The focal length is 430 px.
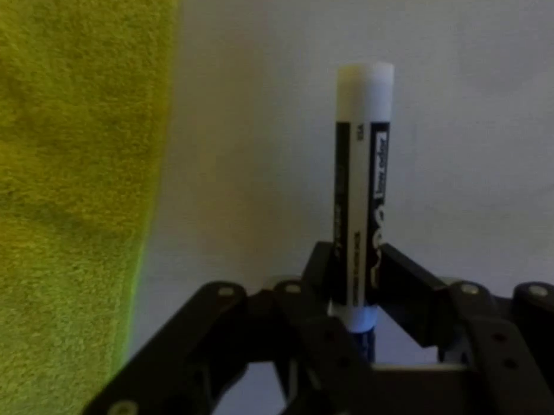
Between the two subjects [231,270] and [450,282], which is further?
[231,270]

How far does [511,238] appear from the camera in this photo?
18.3 centimetres

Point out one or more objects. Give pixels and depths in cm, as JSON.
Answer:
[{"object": "cloth", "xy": [12, 217], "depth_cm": 19.2}, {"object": "marker", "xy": [361, 182], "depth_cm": 14.0}]

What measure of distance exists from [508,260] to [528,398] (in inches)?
4.81

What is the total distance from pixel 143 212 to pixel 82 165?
0.033 meters

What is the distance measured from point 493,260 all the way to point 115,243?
0.539 ft

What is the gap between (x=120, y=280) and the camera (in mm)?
198

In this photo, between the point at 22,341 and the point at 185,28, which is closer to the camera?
the point at 185,28

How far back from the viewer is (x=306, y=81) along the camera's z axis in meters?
0.176

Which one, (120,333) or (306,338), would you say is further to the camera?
(120,333)

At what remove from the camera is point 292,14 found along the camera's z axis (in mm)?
171

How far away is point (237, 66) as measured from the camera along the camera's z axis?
0.578 ft

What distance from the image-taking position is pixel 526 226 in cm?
18.2

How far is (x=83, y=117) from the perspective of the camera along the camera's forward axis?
0.182m

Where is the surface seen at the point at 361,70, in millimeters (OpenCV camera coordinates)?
(26, -42, 132)

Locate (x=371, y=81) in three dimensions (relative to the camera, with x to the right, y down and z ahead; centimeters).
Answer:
(2.9, -3.8, 13.2)

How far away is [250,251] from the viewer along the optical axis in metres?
0.193

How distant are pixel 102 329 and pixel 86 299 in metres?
0.016
